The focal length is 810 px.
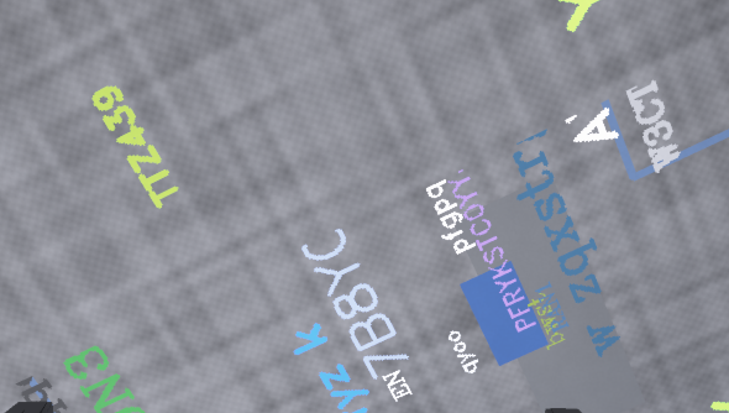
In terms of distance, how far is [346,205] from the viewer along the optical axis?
186 mm

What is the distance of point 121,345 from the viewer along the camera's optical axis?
193 millimetres

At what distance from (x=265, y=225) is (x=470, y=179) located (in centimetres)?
4.8

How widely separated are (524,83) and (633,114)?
0.026 metres

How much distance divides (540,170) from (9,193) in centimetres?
12.1

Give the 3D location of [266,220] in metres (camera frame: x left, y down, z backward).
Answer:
(0.023, 0.003, -0.186)

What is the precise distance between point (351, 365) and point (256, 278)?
33mm

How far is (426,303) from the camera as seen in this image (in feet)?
0.642

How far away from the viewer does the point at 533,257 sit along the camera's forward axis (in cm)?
19.4

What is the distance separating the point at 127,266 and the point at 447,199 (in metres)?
0.076

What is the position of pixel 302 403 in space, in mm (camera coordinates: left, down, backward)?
(16, 50, -202)

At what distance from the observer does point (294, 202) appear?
0.606 ft

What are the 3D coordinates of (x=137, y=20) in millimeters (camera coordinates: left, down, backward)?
(48, -39, -169)

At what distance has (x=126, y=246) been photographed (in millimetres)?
185

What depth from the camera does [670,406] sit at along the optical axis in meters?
0.211

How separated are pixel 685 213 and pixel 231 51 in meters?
0.112

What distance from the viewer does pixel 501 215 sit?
19.0cm

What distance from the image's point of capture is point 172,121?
17.7 centimetres
